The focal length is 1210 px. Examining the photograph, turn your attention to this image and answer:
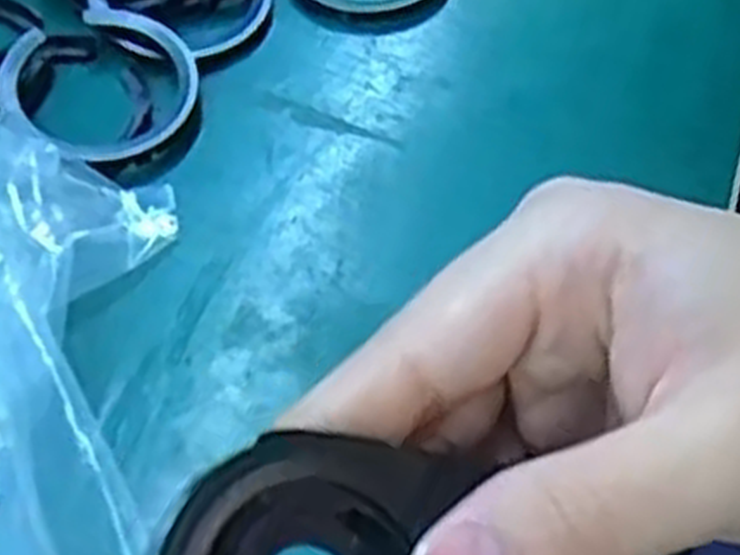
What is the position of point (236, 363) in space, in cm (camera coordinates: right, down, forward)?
(-3.1, 2.0, 28.1)

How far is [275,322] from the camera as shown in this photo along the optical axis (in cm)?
28.8

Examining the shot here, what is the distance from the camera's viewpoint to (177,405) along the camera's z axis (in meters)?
0.273

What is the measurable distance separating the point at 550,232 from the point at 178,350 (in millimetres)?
111

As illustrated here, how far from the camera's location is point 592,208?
20.7cm

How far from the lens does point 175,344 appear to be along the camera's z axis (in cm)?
28.3

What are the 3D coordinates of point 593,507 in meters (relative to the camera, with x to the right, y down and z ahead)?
(0.035, 0.036, 0.186)

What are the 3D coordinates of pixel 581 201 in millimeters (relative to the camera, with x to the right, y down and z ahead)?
(37, -13, 208)

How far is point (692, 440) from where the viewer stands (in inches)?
7.43

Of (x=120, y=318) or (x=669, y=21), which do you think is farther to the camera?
(x=669, y=21)

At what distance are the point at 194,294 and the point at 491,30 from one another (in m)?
0.116

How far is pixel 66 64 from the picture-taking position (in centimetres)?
33.5

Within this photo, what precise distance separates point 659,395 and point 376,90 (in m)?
0.154

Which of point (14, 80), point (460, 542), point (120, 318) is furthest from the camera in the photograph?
point (14, 80)

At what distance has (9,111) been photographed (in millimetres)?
310

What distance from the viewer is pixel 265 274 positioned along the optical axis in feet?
0.967

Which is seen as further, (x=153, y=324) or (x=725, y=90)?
(x=725, y=90)

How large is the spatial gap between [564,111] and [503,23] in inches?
1.37

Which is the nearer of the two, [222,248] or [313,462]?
[313,462]

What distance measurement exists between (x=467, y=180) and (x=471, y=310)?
0.393ft

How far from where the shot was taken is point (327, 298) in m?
0.291

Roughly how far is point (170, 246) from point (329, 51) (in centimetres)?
7.8

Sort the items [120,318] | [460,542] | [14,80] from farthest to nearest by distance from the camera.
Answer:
1. [14,80]
2. [120,318]
3. [460,542]
